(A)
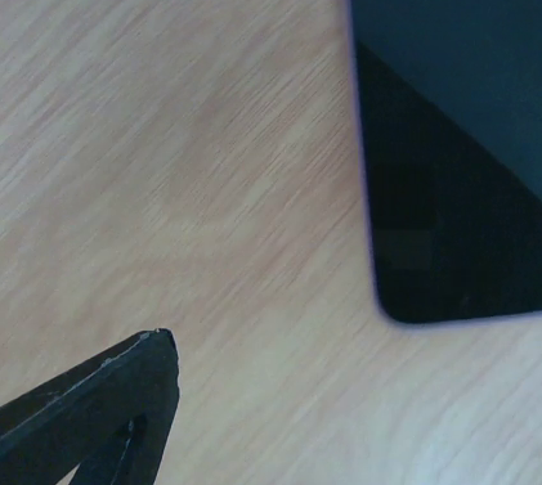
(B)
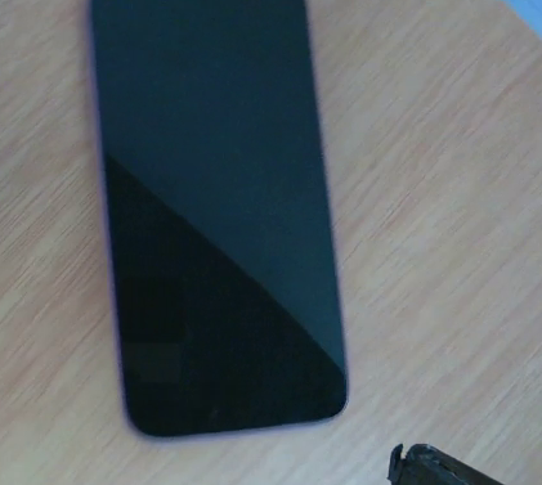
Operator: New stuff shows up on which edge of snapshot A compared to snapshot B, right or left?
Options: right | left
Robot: left
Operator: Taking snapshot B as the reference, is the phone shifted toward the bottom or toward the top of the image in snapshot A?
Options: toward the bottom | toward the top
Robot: toward the top
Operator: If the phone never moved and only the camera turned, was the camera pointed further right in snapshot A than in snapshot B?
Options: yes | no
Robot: no
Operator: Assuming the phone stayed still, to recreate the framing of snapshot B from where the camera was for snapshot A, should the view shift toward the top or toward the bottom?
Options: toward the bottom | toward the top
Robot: toward the top
